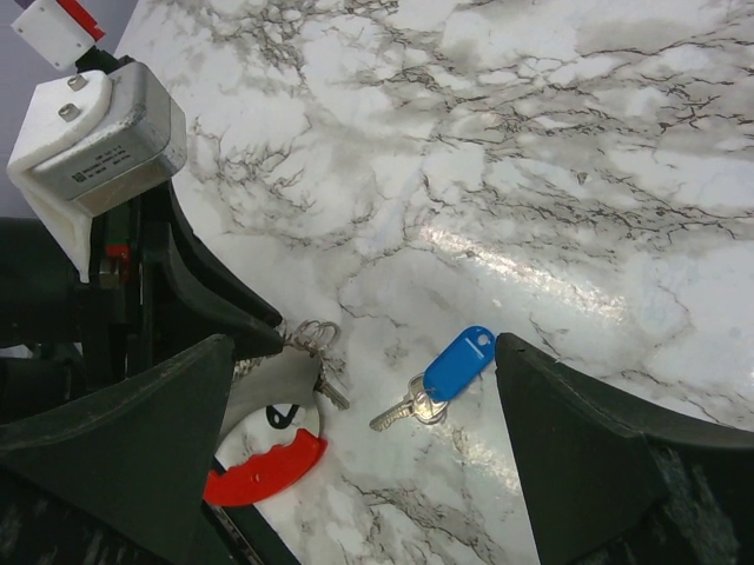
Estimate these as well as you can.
If the photo were rotated 180 degrees, would the blue plastic tag located at x=469, y=353 be to the right or left of the red clip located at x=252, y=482? Answer in JSON.
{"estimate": "left"}
Rotating the image by a full turn, which half holds the red clip, left or right? Answer in JSON.
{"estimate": "left"}
